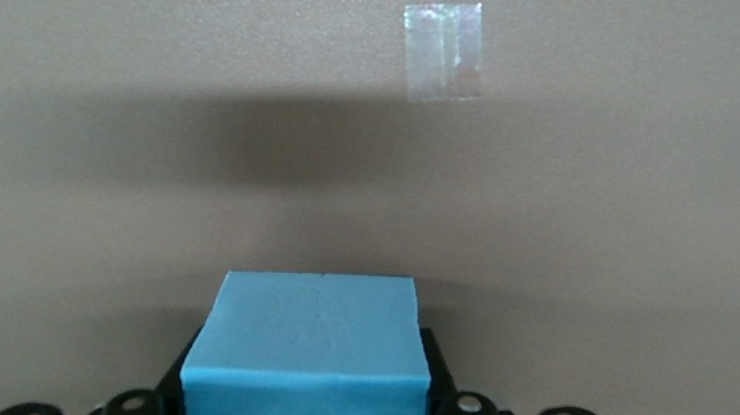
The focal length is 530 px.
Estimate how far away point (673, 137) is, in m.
0.172
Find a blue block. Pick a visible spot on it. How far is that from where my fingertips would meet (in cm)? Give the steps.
Where the fingertips would meet: at (314, 352), depth ~ 16.4 cm
Blue block: at (306, 379), depth ~ 12.0 cm
Forward = object depth - fingertip depth = 12.0 - 16.4 = -4.4 cm
Right of the fingertips ~ 0.1 cm
Down from the fingertips ~ -1.1 cm
Total distance = sqrt(forward**2 + right**2 + down**2) = sqrt((-4.4)**2 + 0.1**2 + (-1.1)**2) = 4.5 cm
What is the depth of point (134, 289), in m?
0.177
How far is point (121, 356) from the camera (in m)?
0.182
